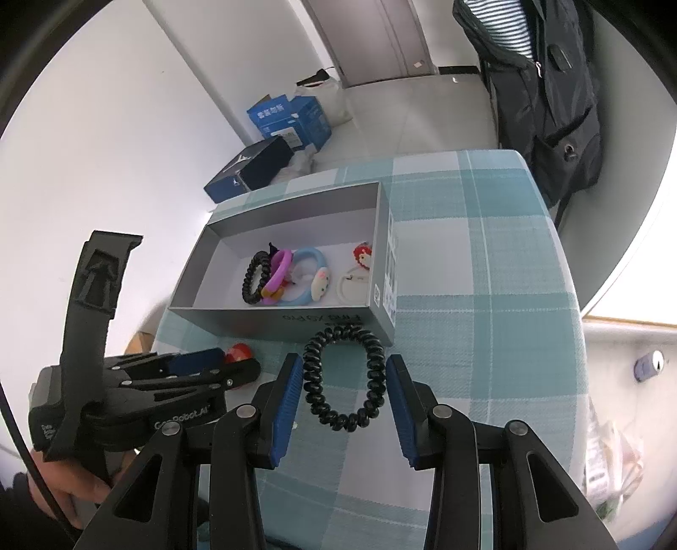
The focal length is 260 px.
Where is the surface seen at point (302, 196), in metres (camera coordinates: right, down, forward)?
(-0.033, -0.075, 0.191)

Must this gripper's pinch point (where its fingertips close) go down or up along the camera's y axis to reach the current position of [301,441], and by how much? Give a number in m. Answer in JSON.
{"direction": "down", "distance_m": 0.069}

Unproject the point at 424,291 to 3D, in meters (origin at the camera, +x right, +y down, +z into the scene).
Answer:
(0.058, -0.001, 0.186)

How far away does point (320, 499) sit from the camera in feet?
0.444

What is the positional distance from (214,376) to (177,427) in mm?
88

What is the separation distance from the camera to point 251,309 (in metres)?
0.151

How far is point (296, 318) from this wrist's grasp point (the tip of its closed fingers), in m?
0.044

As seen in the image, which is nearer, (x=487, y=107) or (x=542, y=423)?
(x=542, y=423)

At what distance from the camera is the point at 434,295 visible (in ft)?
0.595

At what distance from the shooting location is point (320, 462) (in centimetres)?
15.0

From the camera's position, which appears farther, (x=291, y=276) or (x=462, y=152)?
(x=462, y=152)

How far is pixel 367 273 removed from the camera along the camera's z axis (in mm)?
208

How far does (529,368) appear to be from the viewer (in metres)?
0.130

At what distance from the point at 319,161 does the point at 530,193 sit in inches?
46.74

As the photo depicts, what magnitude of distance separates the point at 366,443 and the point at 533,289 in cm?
15.6

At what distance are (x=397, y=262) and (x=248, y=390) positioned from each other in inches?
6.40

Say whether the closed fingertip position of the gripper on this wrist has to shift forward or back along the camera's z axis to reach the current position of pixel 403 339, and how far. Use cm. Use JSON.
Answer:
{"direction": "forward", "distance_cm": 4.5}

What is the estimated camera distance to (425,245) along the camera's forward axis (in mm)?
205

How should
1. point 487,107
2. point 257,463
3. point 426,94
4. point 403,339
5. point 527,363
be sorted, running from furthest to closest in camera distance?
point 426,94 > point 487,107 > point 403,339 > point 527,363 > point 257,463

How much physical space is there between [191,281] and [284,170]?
0.949 metres

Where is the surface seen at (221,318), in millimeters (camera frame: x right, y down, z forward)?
(-92, 19, 179)

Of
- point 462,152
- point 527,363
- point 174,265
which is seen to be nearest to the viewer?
point 527,363

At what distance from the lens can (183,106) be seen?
75.5 cm

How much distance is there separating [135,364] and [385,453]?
0.614 feet

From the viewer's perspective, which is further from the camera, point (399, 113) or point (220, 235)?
point (399, 113)

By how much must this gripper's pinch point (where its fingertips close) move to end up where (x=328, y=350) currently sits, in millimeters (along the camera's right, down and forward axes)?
(-14, 6, 61)

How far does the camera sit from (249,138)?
3.799 ft
